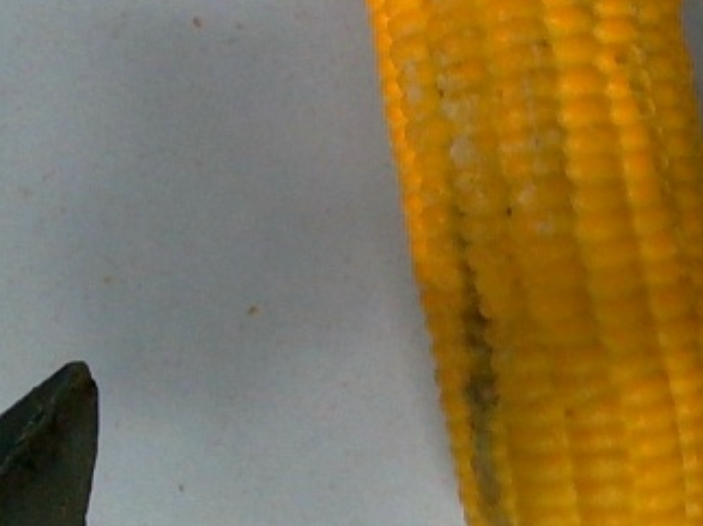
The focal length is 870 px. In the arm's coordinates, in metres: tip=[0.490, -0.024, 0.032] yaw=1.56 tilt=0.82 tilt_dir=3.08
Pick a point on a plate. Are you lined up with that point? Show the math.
Plate: pixel (29, 85)
Where the gripper would land if it went straight down: (400, 408)
Offset right in the picture ≈ -0.072 m
Offset up in the picture ≈ 0.056 m
Picture right, in the arm's axes = (cos(yaw), sin(yaw)) = (cos(1.56), sin(1.56)) = (0.011, 1.000)
Picture up, in the arm's axes = (-sin(yaw), cos(yaw)) = (-1.000, 0.011)
Move = offset right · picture right + offset up · picture up = -0.072 · (0.011, 1.000) + 0.056 · (-1.000, 0.011) = (-0.057, -0.071) m
Goal = tip + move = (0.490, -0.024) + (-0.057, -0.071) = (0.433, -0.095) m
Length of the move = √((-0.057)² + (-0.071)²) = 0.091 m
Lined up (within 0.02 m)? 0.091 ≥ 0.02, so no
